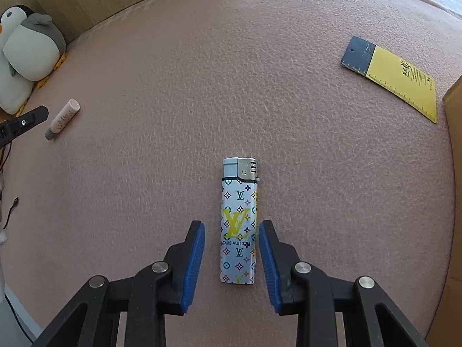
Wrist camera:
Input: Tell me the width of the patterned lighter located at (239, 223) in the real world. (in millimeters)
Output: About 21 millimeters across.
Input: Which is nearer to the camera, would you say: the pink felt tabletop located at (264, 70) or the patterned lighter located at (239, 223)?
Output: The patterned lighter is nearer the lens.
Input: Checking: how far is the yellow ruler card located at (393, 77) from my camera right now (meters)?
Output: Approximately 0.126 meters.
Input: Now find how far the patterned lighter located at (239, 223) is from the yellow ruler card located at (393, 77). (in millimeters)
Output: Just about 167 millimeters.
